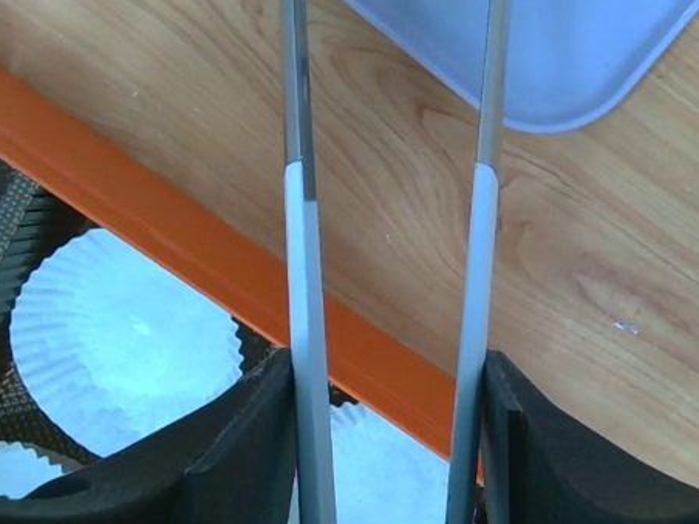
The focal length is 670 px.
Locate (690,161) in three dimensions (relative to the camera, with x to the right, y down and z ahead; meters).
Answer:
(0.122, -0.036, 0.227)

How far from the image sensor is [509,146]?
0.240 m

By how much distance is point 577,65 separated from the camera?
22.7 cm

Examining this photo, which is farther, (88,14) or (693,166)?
(88,14)

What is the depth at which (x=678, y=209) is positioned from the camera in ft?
0.756

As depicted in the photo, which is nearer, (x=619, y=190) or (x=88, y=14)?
(x=619, y=190)

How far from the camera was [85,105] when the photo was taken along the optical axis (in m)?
0.273

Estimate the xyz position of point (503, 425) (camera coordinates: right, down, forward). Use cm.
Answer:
(2.3, 2.5, 9.9)

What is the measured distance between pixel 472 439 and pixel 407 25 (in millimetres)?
161

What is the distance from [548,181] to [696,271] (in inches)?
2.52

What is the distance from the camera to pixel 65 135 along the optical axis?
0.254 meters

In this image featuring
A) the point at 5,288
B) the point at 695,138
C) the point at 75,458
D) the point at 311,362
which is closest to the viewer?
the point at 311,362

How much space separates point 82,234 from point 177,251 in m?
0.054

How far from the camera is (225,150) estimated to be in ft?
0.866

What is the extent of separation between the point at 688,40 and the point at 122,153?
0.700 ft

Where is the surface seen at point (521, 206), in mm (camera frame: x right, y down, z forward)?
(64, -21, 243)

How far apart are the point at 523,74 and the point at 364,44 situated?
0.059 metres

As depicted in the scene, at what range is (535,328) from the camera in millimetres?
250

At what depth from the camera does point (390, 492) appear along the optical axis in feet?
0.861

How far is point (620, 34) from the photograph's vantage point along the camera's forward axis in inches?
8.75

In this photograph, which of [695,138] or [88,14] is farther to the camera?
[88,14]

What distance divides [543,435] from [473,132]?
0.555 ft

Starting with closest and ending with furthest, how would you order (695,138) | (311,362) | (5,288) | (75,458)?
(311,362)
(695,138)
(5,288)
(75,458)
